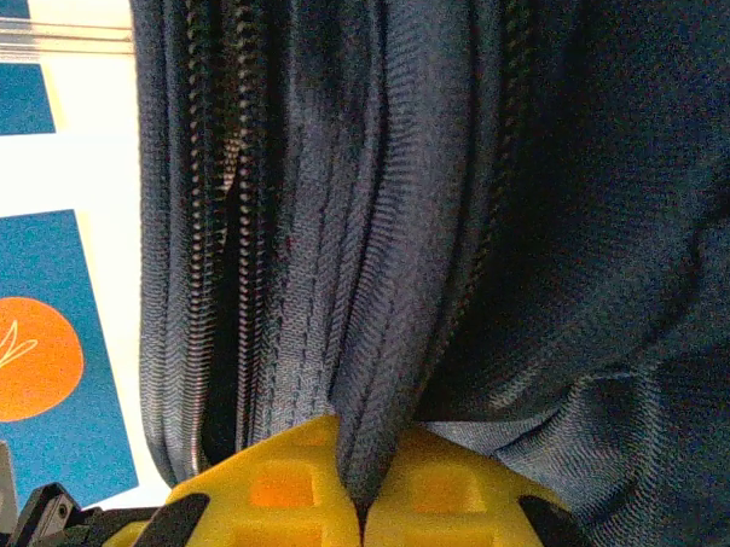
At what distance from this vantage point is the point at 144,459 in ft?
2.263

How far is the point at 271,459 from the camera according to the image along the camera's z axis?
72 millimetres

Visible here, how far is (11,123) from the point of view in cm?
63.0

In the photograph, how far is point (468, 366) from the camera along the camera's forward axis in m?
0.074

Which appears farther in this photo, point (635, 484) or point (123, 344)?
point (123, 344)

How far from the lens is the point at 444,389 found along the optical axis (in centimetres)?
7.6

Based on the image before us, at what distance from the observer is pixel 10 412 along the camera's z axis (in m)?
0.611

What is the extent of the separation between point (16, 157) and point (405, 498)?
0.763 m

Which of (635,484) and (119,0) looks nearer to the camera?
(635,484)

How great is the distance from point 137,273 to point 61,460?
274 millimetres

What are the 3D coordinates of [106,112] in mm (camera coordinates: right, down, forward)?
(-382, -238, 690)

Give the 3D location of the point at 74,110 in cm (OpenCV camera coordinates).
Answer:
(-41.8, -23.5, 66.8)

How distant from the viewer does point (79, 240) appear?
2.175 ft

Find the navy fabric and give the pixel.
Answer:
(389, 285)

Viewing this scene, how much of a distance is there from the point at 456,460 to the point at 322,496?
0.86 inches

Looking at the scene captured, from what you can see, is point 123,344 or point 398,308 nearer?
point 398,308

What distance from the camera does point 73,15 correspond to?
61.3cm
